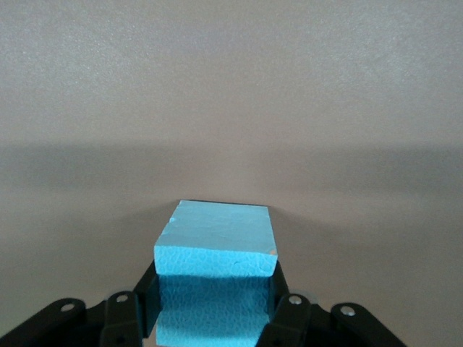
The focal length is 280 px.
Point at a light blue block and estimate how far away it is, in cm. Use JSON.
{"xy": [215, 249], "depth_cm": 13.1}
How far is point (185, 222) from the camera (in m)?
0.157
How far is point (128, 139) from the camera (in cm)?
18.3
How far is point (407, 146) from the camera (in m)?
0.179
